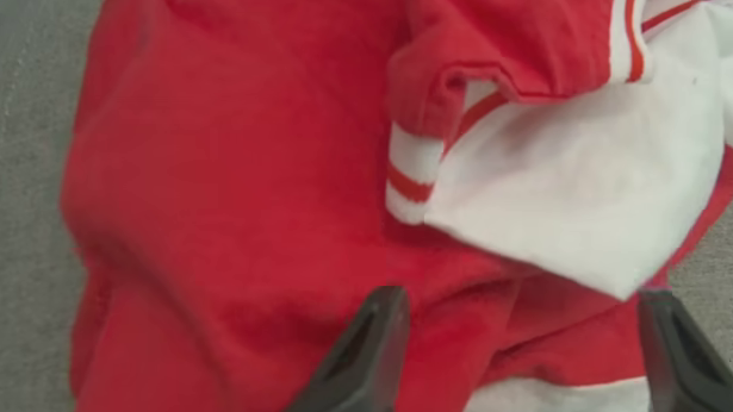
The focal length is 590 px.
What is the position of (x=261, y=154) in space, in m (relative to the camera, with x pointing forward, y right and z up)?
(0.115, -0.018, 0.009)

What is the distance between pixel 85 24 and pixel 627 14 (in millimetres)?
195

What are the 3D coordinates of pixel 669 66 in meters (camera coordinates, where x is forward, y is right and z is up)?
(0.127, 0.070, 0.033)

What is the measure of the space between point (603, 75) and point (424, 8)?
36mm

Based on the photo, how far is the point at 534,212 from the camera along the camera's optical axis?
109mm

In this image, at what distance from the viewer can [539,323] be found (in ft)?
0.40

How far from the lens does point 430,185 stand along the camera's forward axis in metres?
0.10

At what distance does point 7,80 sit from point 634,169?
0.693ft

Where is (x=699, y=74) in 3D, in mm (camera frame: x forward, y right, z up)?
(129, 79, 32)

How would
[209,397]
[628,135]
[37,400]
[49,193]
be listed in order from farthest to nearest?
[49,193] → [37,400] → [628,135] → [209,397]

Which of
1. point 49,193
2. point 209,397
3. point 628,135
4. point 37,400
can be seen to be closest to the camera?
point 209,397

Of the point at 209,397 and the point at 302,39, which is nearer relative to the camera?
the point at 209,397

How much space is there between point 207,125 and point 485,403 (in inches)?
3.35

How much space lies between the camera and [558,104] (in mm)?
115

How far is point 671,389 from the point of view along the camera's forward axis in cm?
7.6

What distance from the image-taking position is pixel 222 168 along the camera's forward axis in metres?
0.11

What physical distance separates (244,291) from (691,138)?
0.10 metres

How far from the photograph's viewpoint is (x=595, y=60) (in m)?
0.11

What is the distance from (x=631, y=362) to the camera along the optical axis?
132mm

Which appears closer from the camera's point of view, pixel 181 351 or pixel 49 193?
pixel 181 351

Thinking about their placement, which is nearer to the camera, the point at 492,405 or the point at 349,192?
the point at 349,192

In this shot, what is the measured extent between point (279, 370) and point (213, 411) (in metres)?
0.01

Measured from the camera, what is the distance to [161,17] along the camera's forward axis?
13.6 centimetres
